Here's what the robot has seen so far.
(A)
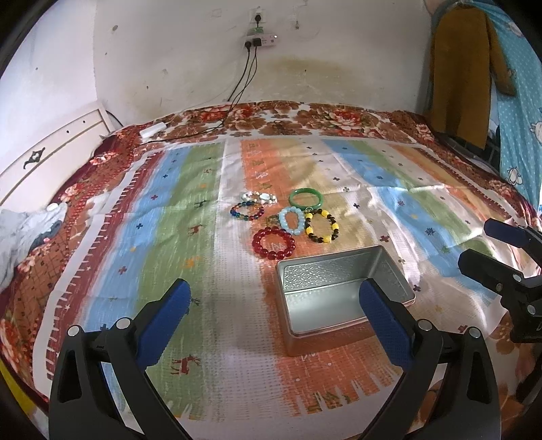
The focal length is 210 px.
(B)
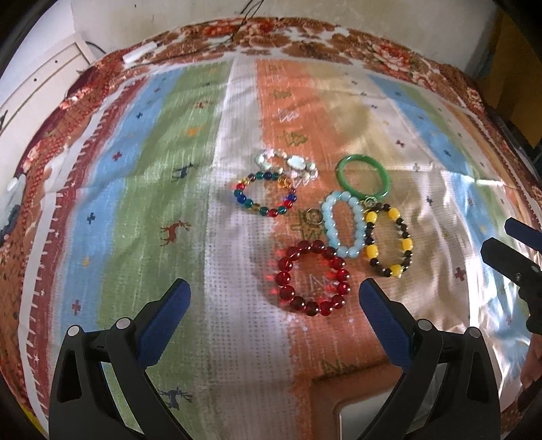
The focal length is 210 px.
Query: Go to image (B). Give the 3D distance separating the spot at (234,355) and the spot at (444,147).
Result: 501 millimetres
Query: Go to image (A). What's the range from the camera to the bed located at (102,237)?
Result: 332 millimetres
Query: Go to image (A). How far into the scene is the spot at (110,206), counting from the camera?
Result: 415 millimetres
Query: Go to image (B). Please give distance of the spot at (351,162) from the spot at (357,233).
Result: 106 millimetres
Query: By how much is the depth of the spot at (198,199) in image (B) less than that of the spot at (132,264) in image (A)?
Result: 73 millimetres
